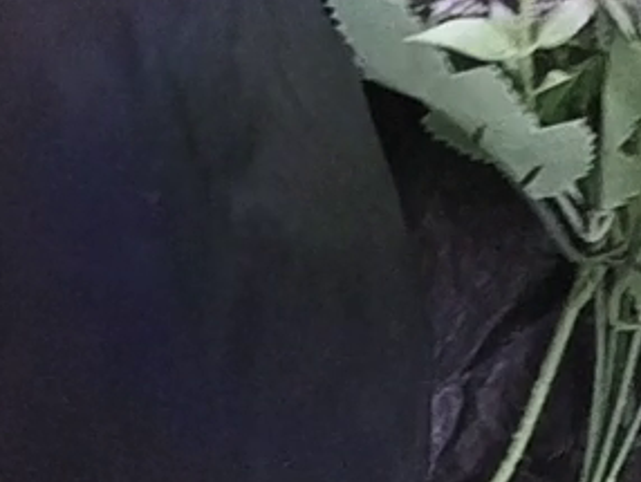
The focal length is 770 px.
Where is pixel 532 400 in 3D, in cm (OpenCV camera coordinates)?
(6.4, 4.9, 22.5)

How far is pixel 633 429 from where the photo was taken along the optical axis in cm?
19.0

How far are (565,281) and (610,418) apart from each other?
51 mm

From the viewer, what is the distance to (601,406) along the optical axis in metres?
0.201

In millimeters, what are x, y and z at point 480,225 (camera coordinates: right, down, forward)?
(50, -5, 235)

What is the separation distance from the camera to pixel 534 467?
0.224 meters

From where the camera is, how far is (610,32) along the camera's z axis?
0.137m

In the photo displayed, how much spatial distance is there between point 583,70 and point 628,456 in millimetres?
124

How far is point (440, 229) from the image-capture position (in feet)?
0.769

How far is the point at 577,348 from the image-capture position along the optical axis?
0.721ft

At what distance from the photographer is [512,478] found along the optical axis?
226 millimetres

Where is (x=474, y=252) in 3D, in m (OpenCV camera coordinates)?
(0.048, 0.004, 0.236)

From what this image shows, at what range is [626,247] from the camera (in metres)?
0.167

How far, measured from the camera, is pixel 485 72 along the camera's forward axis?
0.489 feet
